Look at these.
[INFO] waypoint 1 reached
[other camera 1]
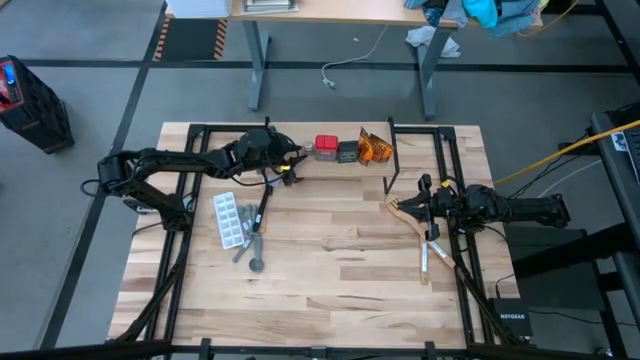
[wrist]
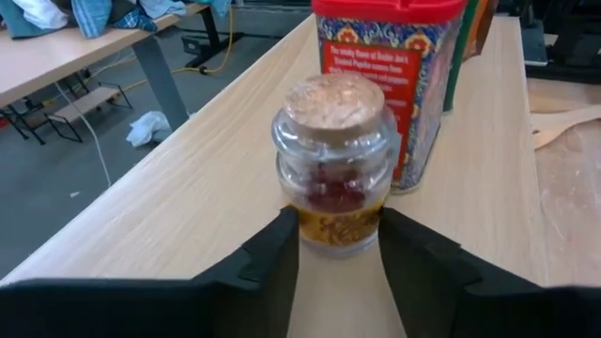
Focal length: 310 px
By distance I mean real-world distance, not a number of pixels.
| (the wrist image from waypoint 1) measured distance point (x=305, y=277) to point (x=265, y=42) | 2922 millimeters |
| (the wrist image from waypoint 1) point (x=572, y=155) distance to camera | 350 millimeters |
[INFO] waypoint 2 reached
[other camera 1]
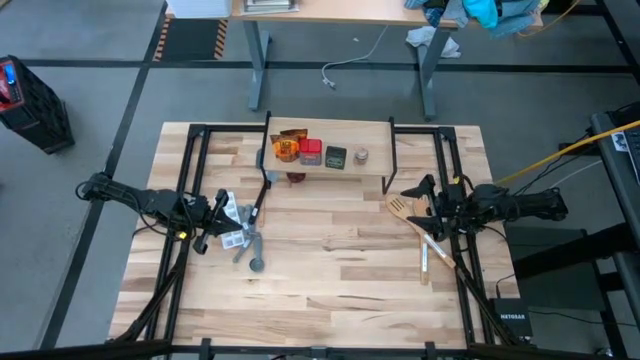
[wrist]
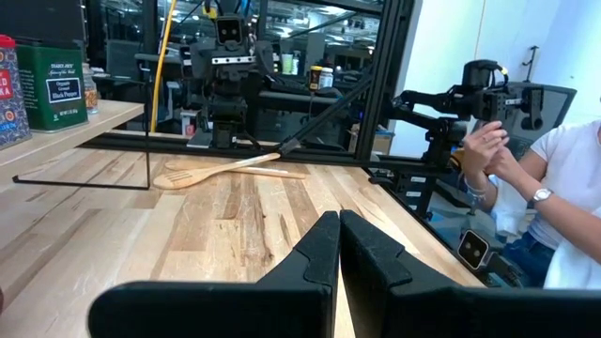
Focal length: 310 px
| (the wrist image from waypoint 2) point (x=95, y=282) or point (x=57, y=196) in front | Point (x=95, y=282) |
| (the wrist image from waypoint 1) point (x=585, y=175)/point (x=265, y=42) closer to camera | Point (x=585, y=175) |
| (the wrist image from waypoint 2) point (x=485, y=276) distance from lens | 387 millimeters |
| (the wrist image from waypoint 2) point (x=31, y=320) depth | 269 millimeters |
